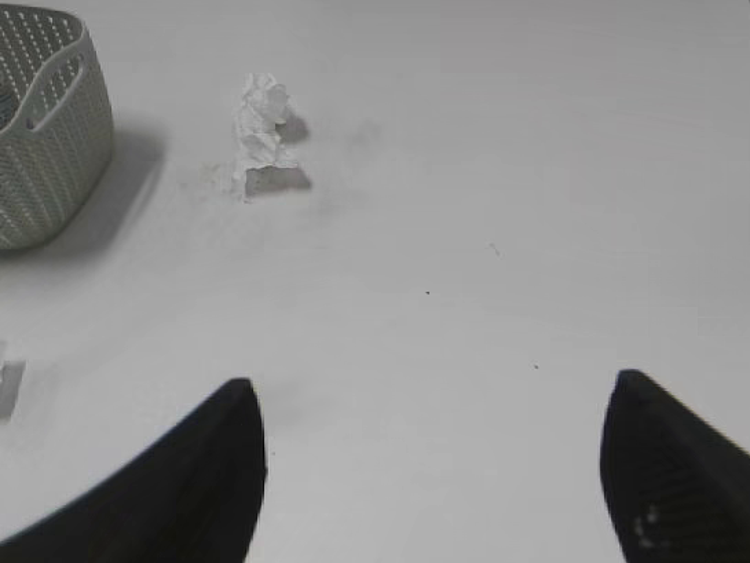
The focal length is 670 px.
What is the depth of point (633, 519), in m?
0.107
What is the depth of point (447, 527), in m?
0.312
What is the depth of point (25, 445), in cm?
34.4
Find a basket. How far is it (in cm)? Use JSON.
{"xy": [57, 142], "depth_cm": 39.8}
